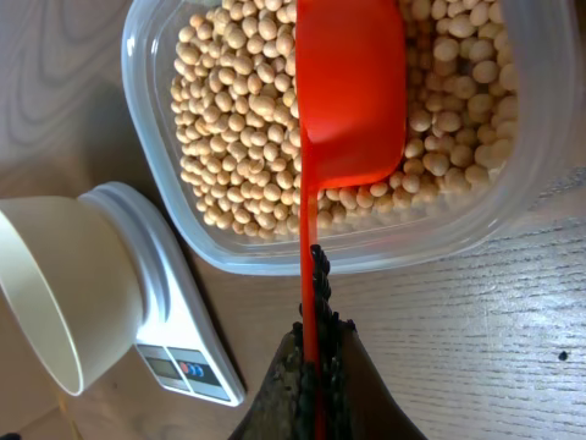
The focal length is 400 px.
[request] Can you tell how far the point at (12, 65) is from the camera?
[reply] Approximately 0.473 metres.
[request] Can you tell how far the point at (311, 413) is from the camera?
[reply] Approximately 0.063 metres.
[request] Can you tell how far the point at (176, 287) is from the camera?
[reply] Approximately 0.325 metres.
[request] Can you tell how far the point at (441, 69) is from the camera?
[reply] Approximately 0.112 metres.
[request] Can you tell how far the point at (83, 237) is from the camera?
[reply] Approximately 0.294 metres.
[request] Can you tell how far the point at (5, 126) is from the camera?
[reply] Approximately 0.574 metres.
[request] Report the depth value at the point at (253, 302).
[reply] Approximately 0.299 metres.
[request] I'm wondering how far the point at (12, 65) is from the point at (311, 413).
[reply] Approximately 0.568 metres.
